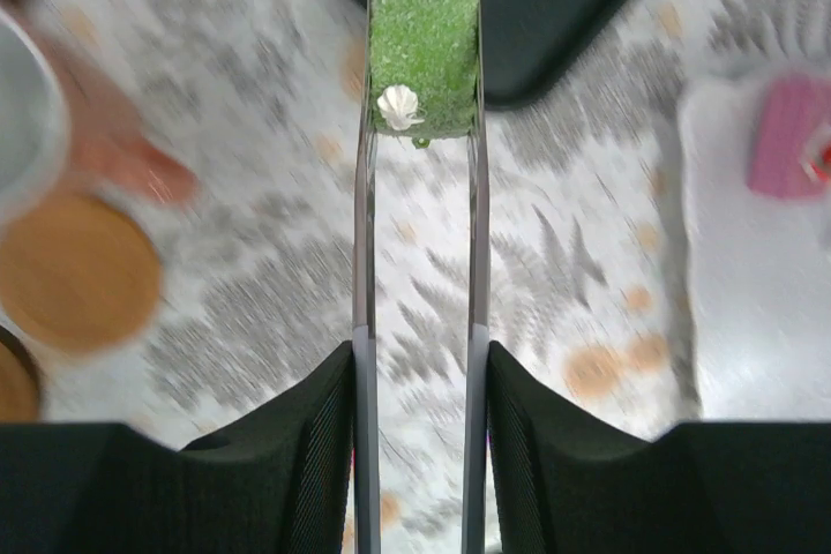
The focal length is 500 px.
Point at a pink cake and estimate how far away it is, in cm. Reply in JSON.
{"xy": [792, 133], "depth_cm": 28.6}
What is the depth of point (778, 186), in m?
0.299
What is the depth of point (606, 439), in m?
0.074
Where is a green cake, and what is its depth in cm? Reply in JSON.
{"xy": [425, 58], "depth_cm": 14.5}
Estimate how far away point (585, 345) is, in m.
0.335
